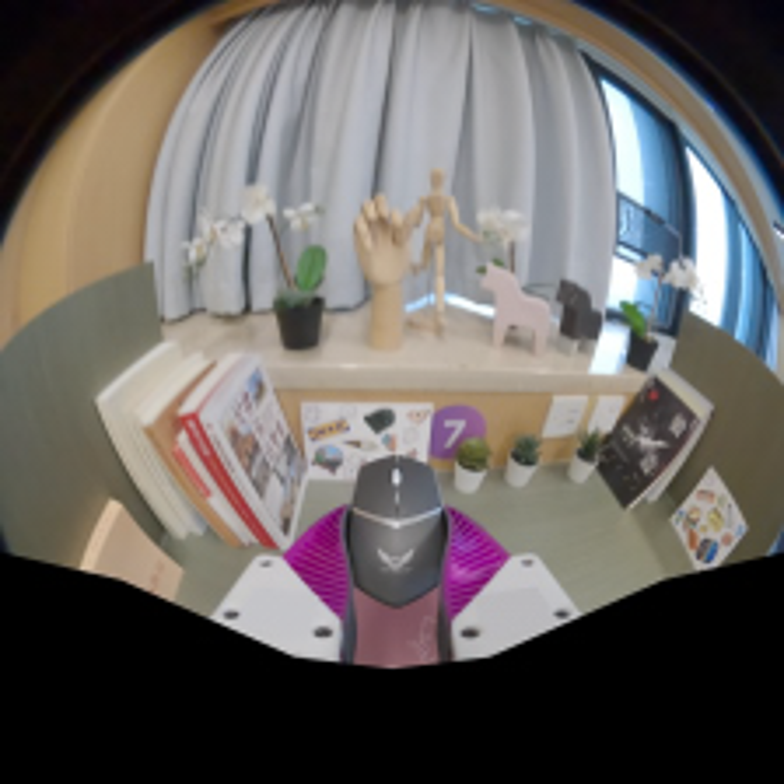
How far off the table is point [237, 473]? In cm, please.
~16.2 centimeters
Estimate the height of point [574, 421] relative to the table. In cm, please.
~11.3 centimeters
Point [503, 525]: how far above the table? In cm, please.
~0.0 centimeters
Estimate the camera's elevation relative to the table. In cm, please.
~40.7 centimeters
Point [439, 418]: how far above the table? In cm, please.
~12.3 centimeters
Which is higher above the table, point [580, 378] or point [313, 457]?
Point [580, 378]
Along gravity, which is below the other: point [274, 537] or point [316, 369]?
Point [274, 537]
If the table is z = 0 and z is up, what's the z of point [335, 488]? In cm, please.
~0.0 centimeters
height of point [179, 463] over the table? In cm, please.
~17.1 centimeters
